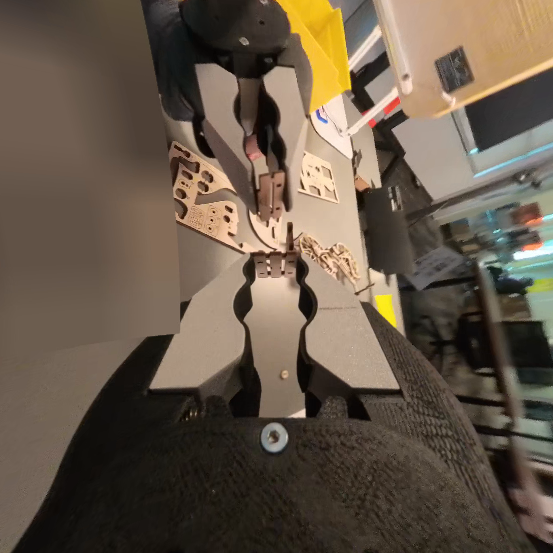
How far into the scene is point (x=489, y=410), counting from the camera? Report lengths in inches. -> 178.2
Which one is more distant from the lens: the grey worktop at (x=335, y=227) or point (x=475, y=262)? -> point (x=475, y=262)
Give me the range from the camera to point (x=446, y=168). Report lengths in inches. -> 156.0
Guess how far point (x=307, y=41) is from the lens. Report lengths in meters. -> 0.324
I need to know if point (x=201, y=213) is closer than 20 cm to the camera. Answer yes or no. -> no
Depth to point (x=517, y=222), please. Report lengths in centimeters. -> 446.5
